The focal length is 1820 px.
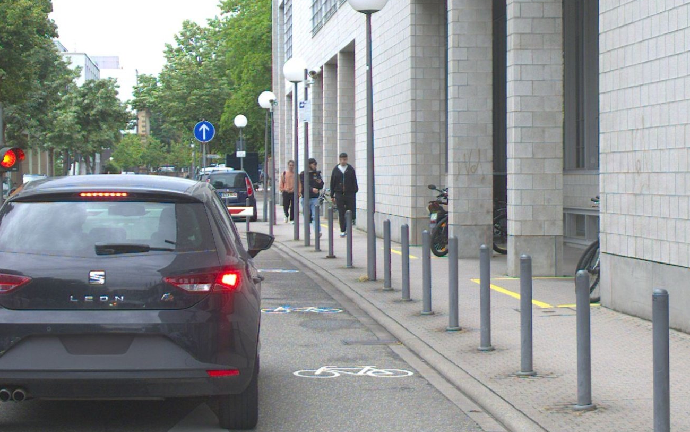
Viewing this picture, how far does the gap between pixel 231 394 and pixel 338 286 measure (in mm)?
13807

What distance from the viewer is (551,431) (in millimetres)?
10396

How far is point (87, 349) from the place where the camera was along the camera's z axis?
9479 mm

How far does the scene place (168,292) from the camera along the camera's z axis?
31.4 feet

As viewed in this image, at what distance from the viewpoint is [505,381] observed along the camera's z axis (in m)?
12.7

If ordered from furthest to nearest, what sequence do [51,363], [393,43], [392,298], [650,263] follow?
[393,43] > [392,298] > [650,263] > [51,363]

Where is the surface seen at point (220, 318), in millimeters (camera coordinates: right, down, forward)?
(-668, 545, 9738)

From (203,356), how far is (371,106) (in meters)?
35.4

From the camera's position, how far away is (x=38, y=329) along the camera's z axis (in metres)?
9.49

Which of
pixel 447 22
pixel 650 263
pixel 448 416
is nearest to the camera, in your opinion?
pixel 448 416

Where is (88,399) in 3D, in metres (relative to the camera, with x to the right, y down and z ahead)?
(-1.34, 0.95, 9.52)

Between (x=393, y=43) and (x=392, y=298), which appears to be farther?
(x=393, y=43)

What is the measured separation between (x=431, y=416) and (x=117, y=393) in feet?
7.80

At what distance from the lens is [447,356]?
14562 millimetres

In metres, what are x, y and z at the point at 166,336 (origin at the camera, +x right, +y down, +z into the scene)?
(-0.94, 0.63, 9.54)

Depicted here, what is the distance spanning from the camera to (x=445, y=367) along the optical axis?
1385 cm

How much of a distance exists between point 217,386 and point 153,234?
0.92 metres

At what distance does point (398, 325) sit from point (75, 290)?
806 centimetres

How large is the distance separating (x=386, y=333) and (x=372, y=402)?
492 centimetres

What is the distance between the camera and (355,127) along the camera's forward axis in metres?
50.3

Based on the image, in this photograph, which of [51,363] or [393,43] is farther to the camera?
[393,43]

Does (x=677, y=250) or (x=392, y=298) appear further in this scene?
(x=392, y=298)

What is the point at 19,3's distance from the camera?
5745cm
